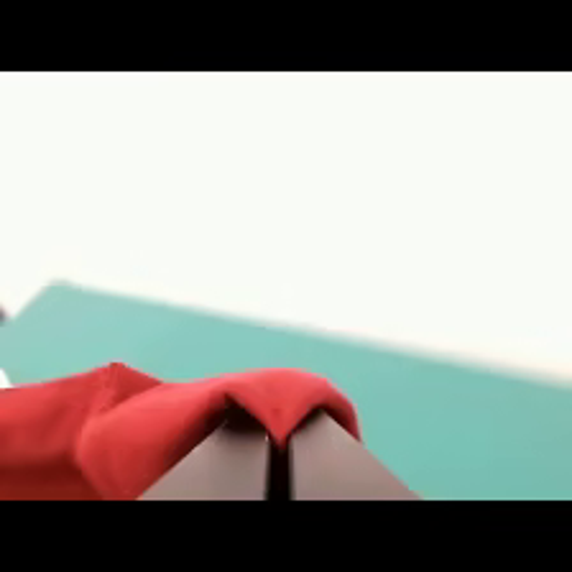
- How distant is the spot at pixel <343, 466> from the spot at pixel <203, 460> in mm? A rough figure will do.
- 28 millimetres
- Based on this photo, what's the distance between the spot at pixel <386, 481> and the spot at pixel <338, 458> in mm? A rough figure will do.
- 12 millimetres
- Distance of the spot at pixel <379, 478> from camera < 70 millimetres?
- no
